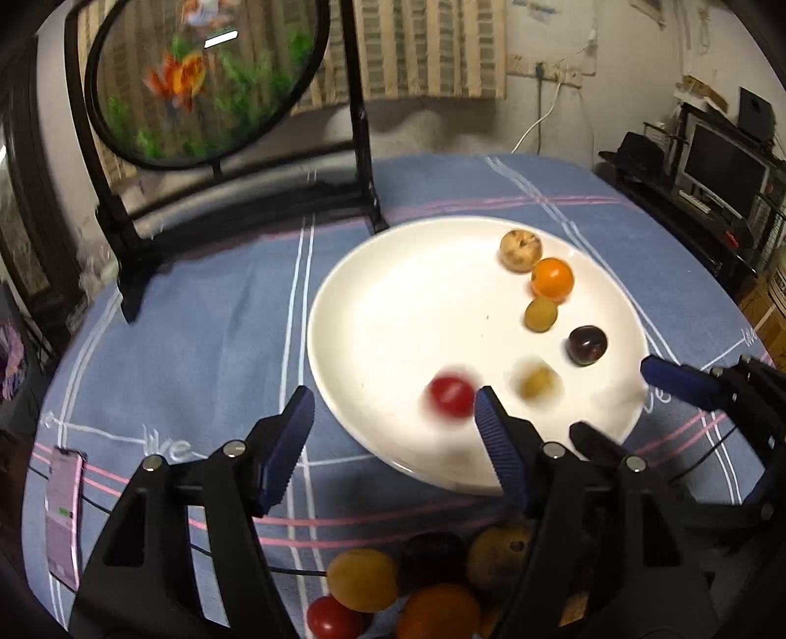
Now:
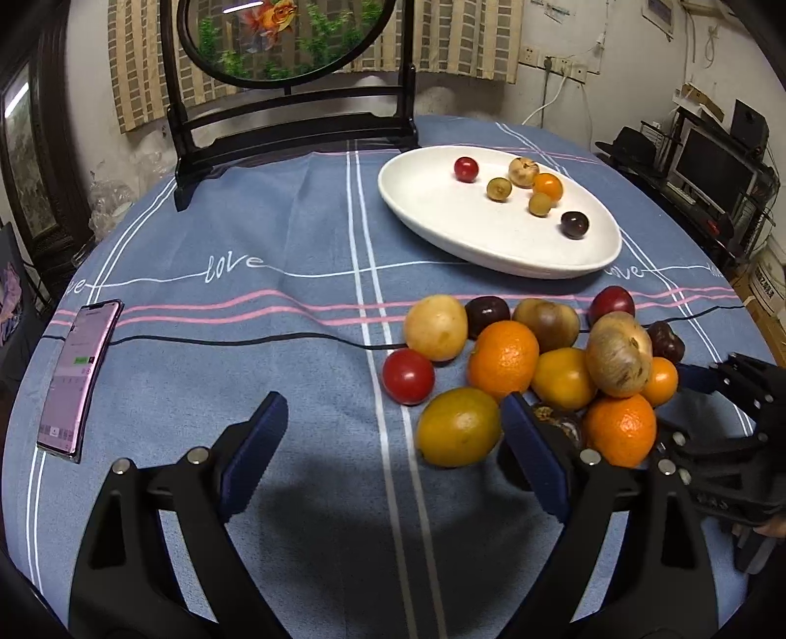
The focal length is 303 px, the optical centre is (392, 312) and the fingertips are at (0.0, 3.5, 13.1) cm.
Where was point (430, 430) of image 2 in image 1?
out of view
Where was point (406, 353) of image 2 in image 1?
[330, 604]
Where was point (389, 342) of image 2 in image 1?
[321, 569]
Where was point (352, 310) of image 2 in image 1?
[280, 527]
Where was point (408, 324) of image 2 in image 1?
[332, 578]
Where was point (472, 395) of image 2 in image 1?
out of view
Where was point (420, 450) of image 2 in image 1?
out of view
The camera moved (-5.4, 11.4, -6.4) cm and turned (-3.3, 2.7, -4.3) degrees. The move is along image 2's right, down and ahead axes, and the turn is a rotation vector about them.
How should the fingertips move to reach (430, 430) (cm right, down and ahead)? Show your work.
In image 1: out of view, so can't triangulate
Depth ≈ 12.4 cm
Right of the camera ≈ 1.7 cm
Down from the camera ≈ 5.1 cm
Offset = (right, down, depth) - fingertips = (1.7, 5.1, 12.4) - (0.0, 3.5, 13.1) = (1.7, 1.6, -0.7) cm
Between the fingers? maybe
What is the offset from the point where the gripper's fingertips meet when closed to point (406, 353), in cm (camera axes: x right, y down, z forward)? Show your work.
In image 1: (330, 604)
Lens distortion: too large to triangulate
Depth ≈ 15.6 cm
Right of the camera = (x - centre x) * depth / focal length = (406 - 392) * 15.6 / 303 = 0.7 cm
Down from the camera = (y - centre y) * depth / focal length = (353 - 312) * 15.6 / 303 = 2.1 cm
Offset = (right, down, depth) - fingertips = (0.7, 2.1, 15.6) - (0.0, 3.5, 13.1) = (0.7, -1.4, 2.5) cm
Between the fingers? no
